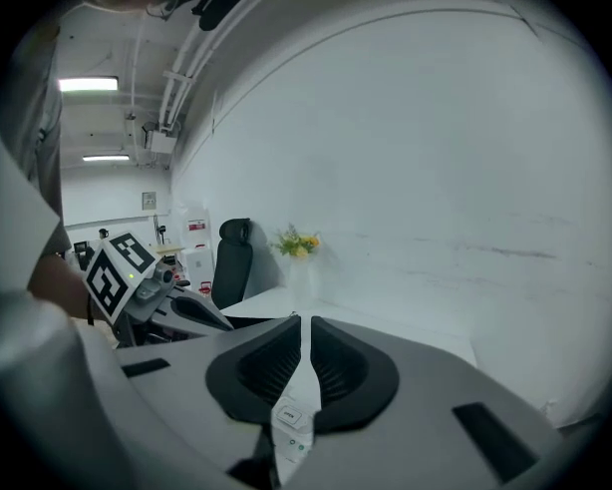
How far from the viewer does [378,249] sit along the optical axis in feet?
1.58

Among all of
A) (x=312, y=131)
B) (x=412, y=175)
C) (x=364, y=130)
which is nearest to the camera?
(x=412, y=175)

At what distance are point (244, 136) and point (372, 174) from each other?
908 mm

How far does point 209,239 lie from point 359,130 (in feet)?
5.07

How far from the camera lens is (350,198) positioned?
0.52m

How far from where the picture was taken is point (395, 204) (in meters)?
0.43

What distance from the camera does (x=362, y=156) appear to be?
0.47 metres

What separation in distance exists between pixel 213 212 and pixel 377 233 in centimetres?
138.6

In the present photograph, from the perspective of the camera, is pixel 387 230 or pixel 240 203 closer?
pixel 387 230

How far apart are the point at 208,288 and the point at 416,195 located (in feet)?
5.56

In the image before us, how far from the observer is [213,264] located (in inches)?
54.10

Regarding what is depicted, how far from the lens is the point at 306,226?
652 mm

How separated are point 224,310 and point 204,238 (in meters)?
1.10

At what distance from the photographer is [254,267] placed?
946 mm

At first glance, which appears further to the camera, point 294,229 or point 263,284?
point 263,284

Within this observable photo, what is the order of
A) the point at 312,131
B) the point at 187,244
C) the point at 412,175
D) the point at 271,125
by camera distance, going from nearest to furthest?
the point at 412,175, the point at 312,131, the point at 271,125, the point at 187,244

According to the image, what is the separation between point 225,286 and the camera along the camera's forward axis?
0.84 meters

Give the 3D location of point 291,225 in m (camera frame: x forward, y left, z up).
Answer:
(0.705, 0.068, 0.094)

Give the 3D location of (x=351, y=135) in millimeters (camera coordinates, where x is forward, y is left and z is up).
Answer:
(473, -166, 407)

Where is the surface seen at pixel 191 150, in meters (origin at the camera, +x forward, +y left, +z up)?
(1.703, 1.692, 1.401)

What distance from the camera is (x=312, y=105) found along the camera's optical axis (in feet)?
1.77

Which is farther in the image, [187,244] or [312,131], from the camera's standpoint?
[187,244]

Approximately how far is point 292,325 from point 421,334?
543 mm
